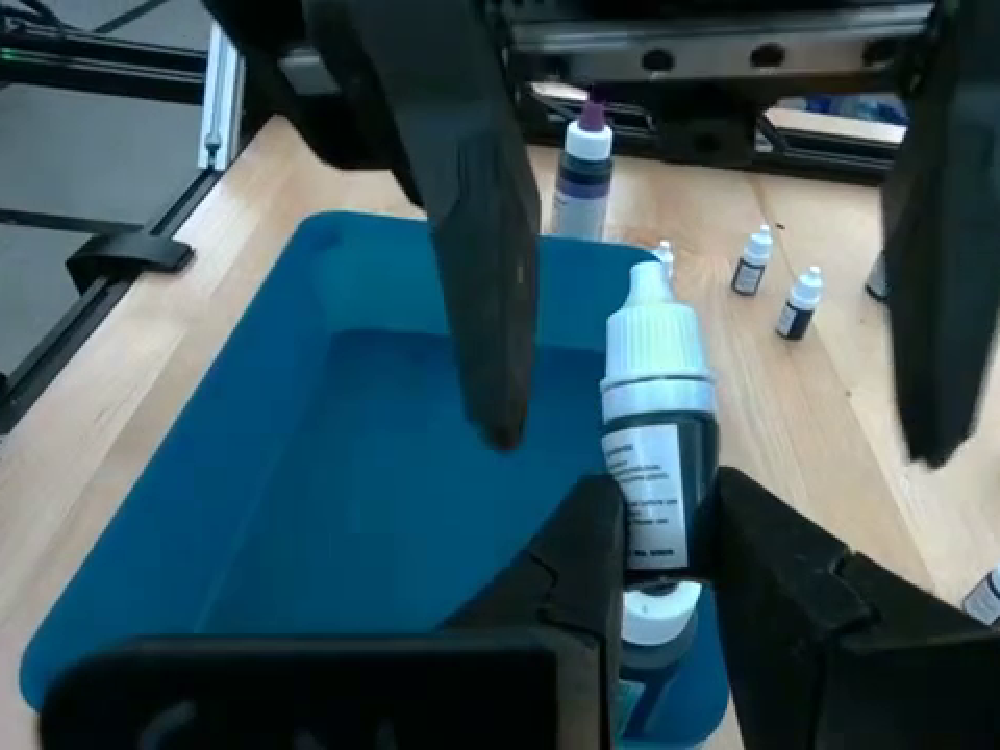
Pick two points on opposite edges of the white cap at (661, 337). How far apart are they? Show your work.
Real size: about 1.5 cm
Edge pixels: (607, 342), (701, 334)
Size in the image = sqrt((701 - 607)^2 + (342 - 334)^2) = 94 px
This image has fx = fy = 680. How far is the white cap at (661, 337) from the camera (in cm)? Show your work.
Distance = focal length * real size / size in the image = 680 * 1.5 / 94 = 10.9 cm
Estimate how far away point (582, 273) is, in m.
0.368
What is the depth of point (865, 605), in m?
0.063
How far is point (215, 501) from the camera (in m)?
0.255
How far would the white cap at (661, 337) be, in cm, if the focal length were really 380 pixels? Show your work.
Distance = focal length * real size / size in the image = 380 * 1.5 / 94 = 6.1 cm
